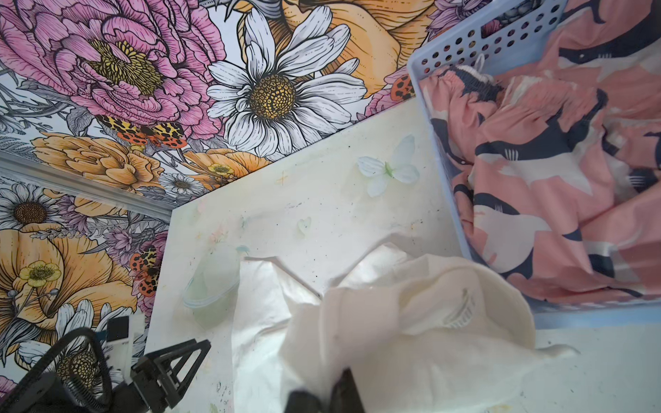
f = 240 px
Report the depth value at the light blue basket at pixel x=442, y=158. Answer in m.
0.286

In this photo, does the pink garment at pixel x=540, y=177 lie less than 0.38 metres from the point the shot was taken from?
Yes

